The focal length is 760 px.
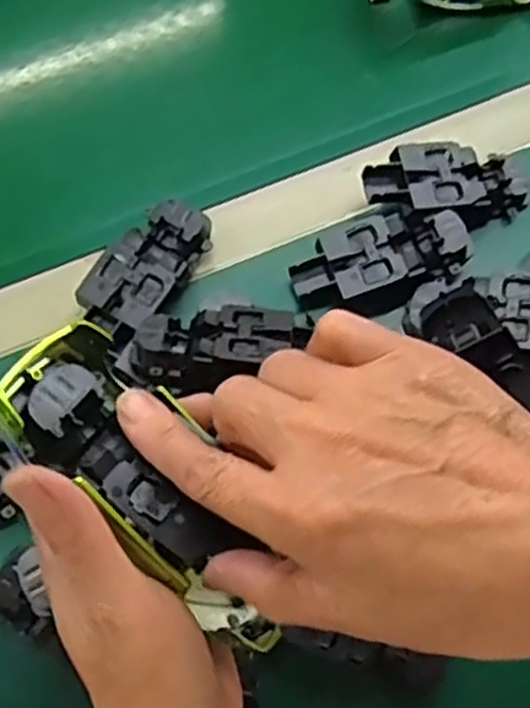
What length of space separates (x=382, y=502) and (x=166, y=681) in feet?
0.305

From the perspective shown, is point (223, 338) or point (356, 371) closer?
point (356, 371)

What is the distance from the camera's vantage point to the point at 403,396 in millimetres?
225

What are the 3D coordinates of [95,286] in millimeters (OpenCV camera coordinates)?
(-93, -36, 421)

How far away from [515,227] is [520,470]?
28.4 cm

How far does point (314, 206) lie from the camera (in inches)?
18.63

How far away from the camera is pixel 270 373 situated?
25.7 centimetres

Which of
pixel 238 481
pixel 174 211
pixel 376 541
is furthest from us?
pixel 174 211

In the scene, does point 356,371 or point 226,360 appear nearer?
point 356,371

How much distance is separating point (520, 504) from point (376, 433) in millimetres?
44

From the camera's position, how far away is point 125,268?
42.5 cm

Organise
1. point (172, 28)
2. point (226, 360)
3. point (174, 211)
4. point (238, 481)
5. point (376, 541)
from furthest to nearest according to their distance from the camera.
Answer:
point (172, 28) > point (174, 211) > point (226, 360) > point (238, 481) > point (376, 541)

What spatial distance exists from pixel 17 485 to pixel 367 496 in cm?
10.5

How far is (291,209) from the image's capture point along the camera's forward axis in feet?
1.565

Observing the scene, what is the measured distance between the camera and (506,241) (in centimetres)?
45.9

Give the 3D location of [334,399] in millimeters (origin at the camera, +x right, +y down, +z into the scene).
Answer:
(21, 14, 233)

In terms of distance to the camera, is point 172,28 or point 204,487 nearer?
point 204,487

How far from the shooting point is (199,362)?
1.226ft

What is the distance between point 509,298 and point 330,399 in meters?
0.211

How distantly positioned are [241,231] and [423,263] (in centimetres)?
11.6

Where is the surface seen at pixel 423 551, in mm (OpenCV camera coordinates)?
(43, 54, 204)

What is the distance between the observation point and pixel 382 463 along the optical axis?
214 mm

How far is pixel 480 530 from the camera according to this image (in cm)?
20.3
